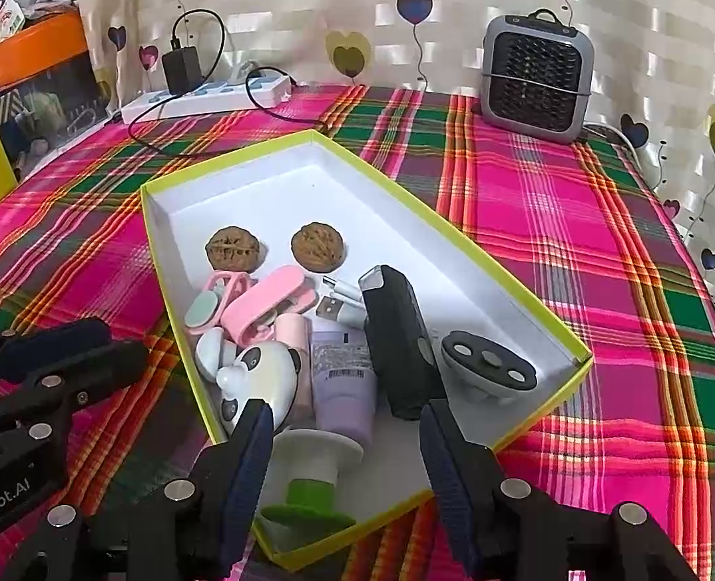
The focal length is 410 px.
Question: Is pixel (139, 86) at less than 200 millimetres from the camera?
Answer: no

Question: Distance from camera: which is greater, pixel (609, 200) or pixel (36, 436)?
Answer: pixel (609, 200)

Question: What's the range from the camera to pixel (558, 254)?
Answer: roughly 255 millimetres

